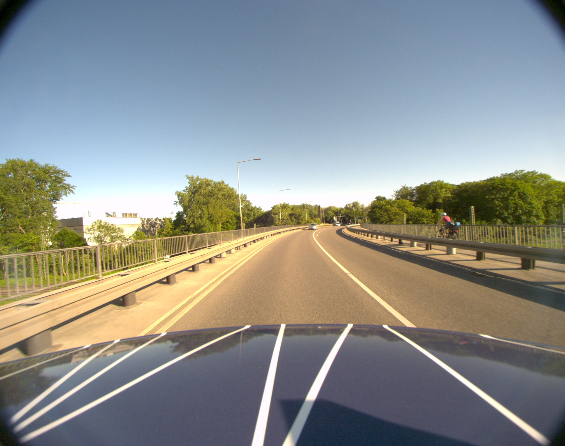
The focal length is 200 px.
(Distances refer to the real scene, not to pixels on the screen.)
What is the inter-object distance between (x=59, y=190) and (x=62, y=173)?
6136 millimetres

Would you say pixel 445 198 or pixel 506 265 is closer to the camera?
pixel 506 265

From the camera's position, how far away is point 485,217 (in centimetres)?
6647

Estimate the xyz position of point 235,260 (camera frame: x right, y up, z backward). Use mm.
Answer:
(-2172, -1594, -8935)

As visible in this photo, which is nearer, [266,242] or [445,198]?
[266,242]

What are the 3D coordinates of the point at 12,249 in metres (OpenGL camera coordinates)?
(-72.02, -6.41, -52.62)

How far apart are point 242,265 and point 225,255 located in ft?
4.18

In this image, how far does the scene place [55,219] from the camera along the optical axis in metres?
73.3

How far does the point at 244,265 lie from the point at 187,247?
4.57 meters

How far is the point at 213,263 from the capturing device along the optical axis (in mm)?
7509

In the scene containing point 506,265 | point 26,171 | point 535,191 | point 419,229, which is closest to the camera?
point 506,265

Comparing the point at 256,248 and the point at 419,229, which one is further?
the point at 419,229

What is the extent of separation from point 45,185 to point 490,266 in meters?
110

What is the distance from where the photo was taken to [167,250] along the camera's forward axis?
30.1ft

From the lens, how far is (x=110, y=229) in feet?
178

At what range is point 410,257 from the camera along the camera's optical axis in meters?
8.87

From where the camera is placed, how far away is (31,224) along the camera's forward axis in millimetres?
56075

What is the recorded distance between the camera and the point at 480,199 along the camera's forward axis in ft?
220

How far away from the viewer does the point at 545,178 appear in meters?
68.4

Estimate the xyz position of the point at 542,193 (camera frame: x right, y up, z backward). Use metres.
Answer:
(91.75, 11.07, -70.41)

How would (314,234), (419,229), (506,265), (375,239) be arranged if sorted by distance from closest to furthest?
(506,265)
(419,229)
(375,239)
(314,234)

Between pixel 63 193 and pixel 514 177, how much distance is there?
16203 cm

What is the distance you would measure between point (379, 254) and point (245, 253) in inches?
279
